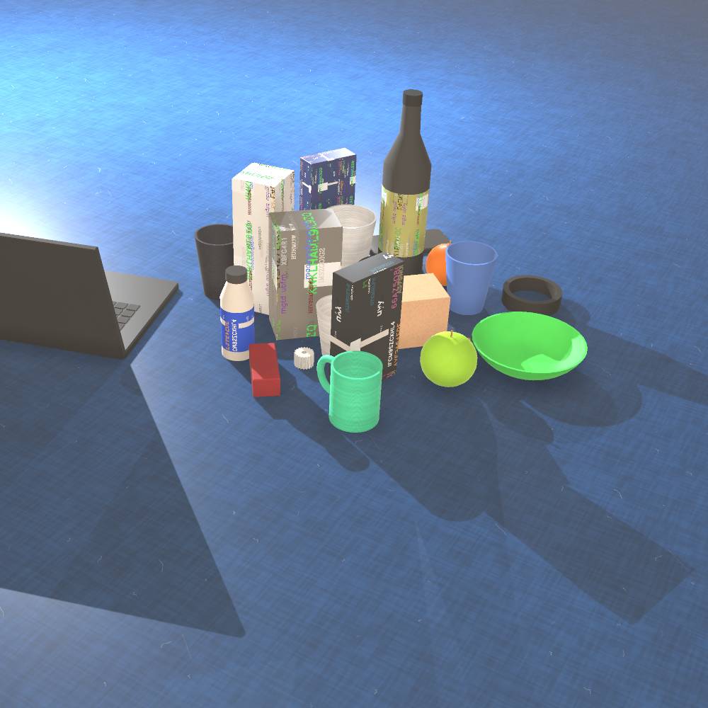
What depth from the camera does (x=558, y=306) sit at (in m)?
1.606

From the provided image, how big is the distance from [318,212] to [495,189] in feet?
2.098

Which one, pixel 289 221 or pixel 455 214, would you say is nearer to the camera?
pixel 289 221

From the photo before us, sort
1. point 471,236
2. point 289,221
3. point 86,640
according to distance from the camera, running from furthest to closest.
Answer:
point 471,236 → point 289,221 → point 86,640

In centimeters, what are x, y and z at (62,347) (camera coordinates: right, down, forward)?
(-41.5, -1.0, 145.3)

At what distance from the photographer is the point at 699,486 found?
1264 millimetres

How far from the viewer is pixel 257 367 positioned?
1390 mm

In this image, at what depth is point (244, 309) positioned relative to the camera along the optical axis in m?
1.410

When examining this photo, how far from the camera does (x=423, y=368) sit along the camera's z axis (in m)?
1.406

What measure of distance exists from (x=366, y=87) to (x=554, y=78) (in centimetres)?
50.2

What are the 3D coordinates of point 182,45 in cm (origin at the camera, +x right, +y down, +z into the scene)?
(-45.6, -81.8, 270.5)

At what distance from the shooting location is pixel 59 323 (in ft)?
4.640

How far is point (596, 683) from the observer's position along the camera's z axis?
3.288ft

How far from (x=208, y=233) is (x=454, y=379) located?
0.472 metres

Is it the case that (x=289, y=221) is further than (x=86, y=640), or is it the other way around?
(x=289, y=221)

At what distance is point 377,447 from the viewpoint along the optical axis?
130.1cm

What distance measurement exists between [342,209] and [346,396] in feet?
1.568
